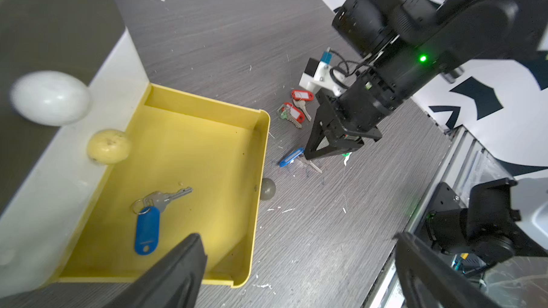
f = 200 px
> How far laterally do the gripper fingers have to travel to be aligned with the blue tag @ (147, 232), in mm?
175 millimeters left
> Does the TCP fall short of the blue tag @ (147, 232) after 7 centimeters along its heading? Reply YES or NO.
YES
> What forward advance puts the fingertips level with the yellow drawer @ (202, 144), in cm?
about 20.2 centimeters
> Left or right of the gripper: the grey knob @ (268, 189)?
left
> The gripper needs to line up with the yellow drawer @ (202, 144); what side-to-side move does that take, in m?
0.143 meters left
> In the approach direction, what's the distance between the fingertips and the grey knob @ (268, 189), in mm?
about 149 millimeters
